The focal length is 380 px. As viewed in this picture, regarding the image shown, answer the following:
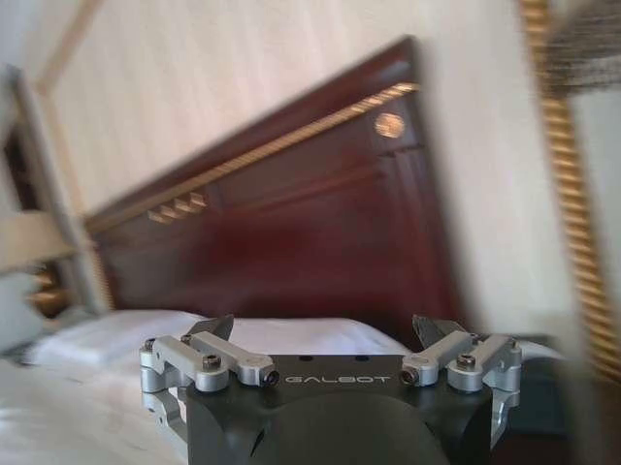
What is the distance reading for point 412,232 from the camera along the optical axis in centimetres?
80.1

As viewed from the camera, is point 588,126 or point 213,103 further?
point 213,103

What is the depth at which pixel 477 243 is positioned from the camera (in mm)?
792

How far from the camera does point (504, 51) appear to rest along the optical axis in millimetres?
683

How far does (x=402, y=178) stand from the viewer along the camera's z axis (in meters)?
0.793

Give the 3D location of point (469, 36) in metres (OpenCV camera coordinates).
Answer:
(0.310, -0.377, 0.712)

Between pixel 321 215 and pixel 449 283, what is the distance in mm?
347

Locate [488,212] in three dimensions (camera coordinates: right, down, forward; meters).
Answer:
(0.369, -0.045, 0.762)

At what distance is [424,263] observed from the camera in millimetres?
799

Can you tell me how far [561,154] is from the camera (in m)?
0.619

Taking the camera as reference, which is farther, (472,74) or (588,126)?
(472,74)

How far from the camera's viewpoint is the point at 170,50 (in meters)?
1.315

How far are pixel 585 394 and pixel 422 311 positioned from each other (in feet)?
1.023

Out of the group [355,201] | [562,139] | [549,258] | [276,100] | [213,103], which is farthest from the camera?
[213,103]

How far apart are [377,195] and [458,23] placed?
14.35 inches

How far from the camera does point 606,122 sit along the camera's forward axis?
60.6 cm

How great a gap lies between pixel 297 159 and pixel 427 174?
0.346m

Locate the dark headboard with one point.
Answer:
[292,233]
